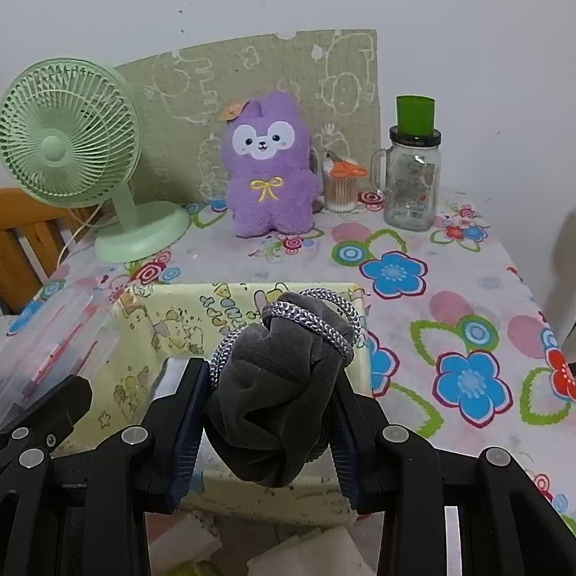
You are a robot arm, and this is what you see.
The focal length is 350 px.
> If the camera were centred on the green desk fan and should pan to centre the green lid, which pan direction would be an error, left or right?
Left.
> Which direction, left or right, must x grow across the image so that the grey cloth pouch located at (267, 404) gets a larger x than the green lid?
Left.
> Sorting the green desk fan and the grey cloth pouch by pixel row counted from the top, smallest first, which ends up first in the list: the grey cloth pouch or the green desk fan?
The green desk fan.
> Because of the green desk fan, which side of the frame is the safe lane, left or right?
Right.
> A list sorted from nearest to farthest from the camera puts the grey cloth pouch before the green lid. Is that order correct or wrong?
Correct.
